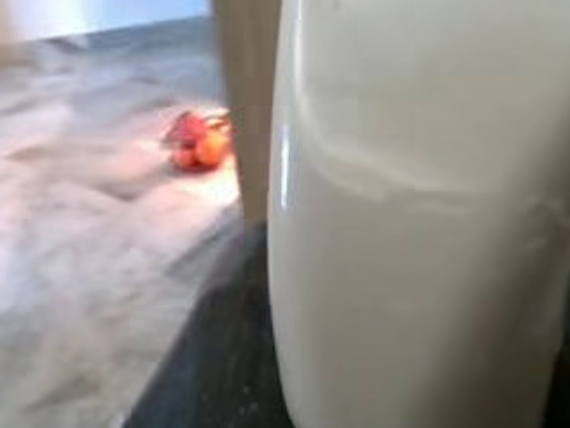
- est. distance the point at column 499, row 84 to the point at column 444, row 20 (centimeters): 0.8
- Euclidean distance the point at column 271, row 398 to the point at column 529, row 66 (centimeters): 3.9
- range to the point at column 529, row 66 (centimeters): 6.9
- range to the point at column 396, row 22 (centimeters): 6.8
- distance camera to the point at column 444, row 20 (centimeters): 6.8
